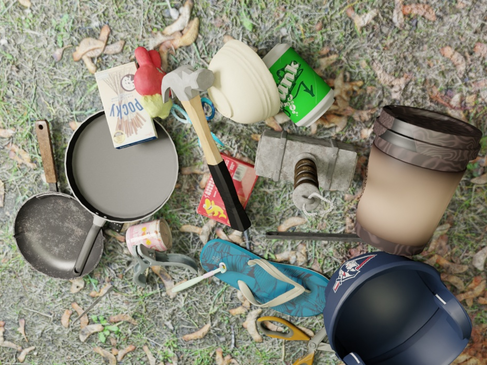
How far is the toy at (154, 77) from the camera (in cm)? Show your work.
Edges: (142, 46), (159, 117)
True size ≈ 13.4 cm
Size in pixels = √((159 − 142)² + (117 − 46)²) = 73 px
Focal length ≈ 480 px
Distance = focal length × true size ÷ size in pixels = 480 × 13.4 ÷ 73 = 88.1 cm
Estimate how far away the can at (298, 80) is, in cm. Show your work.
Edges: (265, 55), (322, 115)
True size ≈ 14.6 cm
Size in pixels = √((322 − 265)² + (115 − 55)²) = 83 px
Distance = focal length × true size ÷ size in pixels = 480 × 14.6 ÷ 83 = 84.4 cm
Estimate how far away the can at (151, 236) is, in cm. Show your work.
Edges: (125, 236), (172, 236)
True size ≈ 9.6 cm
Size in pixels = 172 − 125 = 47 px
Distance = focal length × true size ÷ size in pixels = 480 × 9.6 ÷ 47 = 98.0 cm
